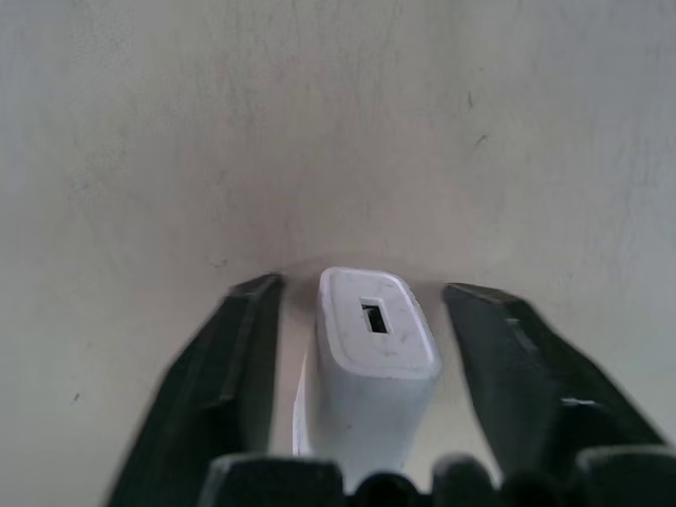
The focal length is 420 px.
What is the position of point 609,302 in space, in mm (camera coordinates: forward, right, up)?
(120, 80, -14)

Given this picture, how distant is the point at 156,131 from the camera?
91mm

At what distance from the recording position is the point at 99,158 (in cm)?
9.2

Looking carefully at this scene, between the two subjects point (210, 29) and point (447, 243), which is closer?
point (210, 29)

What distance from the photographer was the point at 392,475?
0.062 metres

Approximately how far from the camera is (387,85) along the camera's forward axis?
89mm

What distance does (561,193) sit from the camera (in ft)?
0.335

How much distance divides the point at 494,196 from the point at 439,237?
1.6 centimetres

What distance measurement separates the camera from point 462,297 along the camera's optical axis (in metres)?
0.096

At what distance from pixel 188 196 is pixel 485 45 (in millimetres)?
73

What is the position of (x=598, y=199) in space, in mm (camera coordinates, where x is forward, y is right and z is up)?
(104, 67, 14)

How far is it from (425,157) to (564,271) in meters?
0.053

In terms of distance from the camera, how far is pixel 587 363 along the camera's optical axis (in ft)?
0.227

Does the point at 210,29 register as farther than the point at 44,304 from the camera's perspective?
No

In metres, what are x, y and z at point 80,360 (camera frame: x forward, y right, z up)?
(0.117, -0.072, -0.031)

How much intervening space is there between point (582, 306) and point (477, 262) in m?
0.037

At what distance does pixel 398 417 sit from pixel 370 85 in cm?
7.1

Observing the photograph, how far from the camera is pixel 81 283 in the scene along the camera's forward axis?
0.105 metres

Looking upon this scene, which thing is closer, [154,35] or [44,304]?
[154,35]

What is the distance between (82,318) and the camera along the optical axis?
0.363 feet
